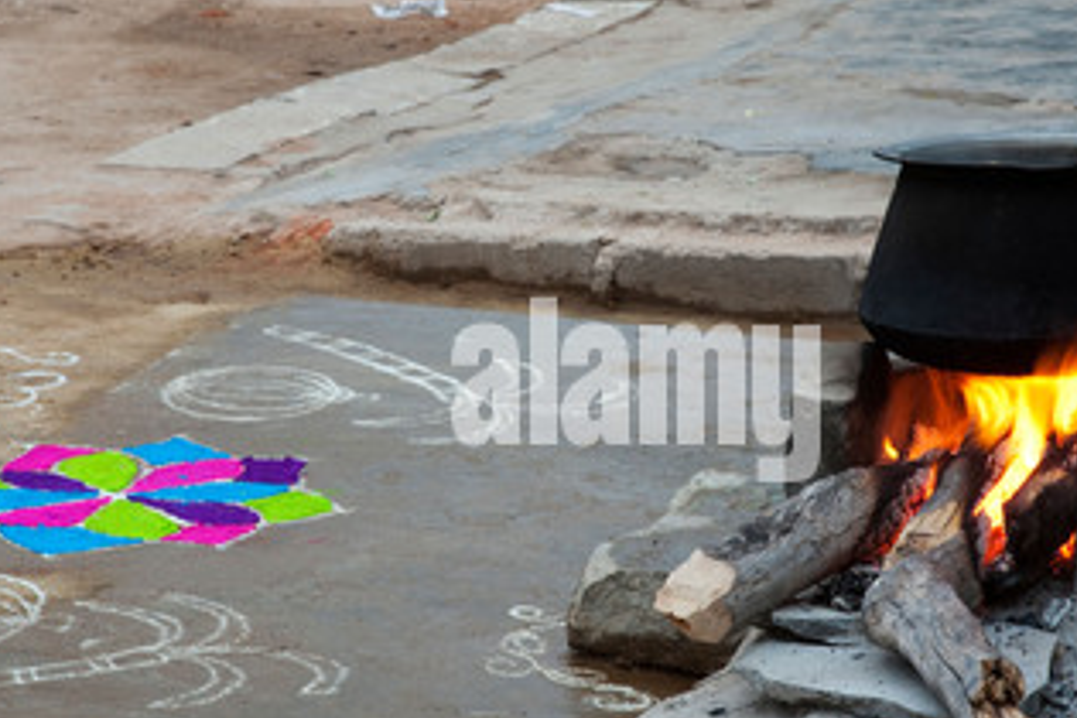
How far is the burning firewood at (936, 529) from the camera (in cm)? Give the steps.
Endpoints: (967, 449), (977, 609)
Real size ~ 29.6 cm
Size in pixels = sqrt((977 - 967)**2 + (609 - 449)**2) = 160 px
Focal length ~ 2030 px
Distance = focal length * real size / size in pixels = 2030 * 29.6 / 160 = 375.6 cm
